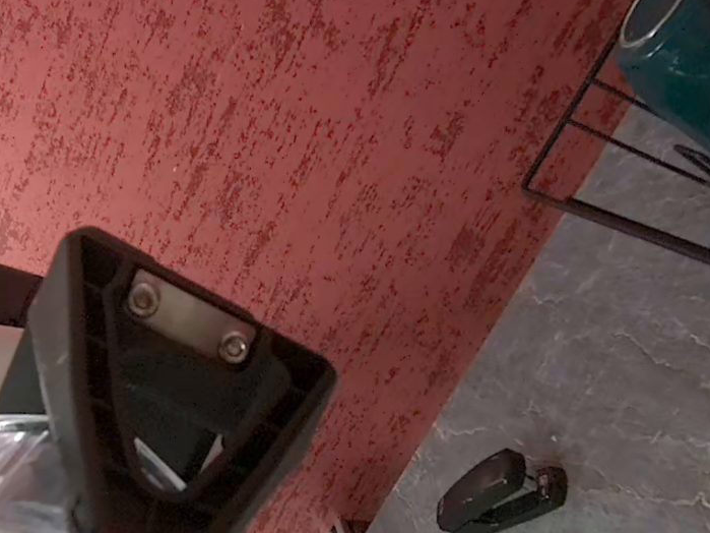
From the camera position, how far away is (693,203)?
1.774 ft

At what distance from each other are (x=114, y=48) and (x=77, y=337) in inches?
22.13

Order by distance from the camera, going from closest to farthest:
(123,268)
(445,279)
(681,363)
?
(123,268) → (681,363) → (445,279)

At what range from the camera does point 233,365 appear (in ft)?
0.463

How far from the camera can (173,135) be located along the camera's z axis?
0.640m

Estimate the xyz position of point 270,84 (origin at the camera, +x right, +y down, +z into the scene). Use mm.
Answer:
(-83, -151, 653)

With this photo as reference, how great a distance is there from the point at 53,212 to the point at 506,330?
17.15 inches

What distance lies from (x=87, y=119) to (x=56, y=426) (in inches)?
22.76

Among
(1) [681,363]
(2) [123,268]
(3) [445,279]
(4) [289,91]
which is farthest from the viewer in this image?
(3) [445,279]

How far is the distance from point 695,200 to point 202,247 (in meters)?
0.402

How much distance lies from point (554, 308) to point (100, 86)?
0.436 meters

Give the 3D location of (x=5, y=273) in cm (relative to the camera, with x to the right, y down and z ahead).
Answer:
(-12.2, 0.1, 22.3)

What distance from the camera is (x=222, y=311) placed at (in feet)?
0.471

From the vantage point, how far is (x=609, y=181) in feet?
2.105

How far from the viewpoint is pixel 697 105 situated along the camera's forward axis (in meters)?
0.424

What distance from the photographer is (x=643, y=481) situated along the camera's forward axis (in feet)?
1.491

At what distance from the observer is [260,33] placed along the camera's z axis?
642 millimetres

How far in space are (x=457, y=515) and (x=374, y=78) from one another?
37.2 centimetres

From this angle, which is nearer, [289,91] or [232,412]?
[232,412]

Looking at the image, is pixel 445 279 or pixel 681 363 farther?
pixel 445 279

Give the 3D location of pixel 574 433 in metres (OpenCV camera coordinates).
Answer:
(0.155, 0.117, 0.526)

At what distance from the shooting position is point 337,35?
660 millimetres
